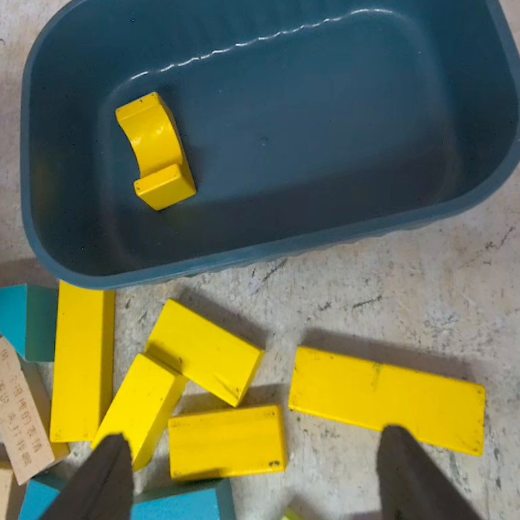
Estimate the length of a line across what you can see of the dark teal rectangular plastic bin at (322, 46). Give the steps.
Physical size ≈ 24.6 cm
Edges: (22, 175), (507, 28)
Size in pixels = √((507 - 22)² + (175 - 28)²) = 507 px
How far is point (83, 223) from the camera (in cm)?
26.5
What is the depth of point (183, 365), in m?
0.240
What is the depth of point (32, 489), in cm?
23.8
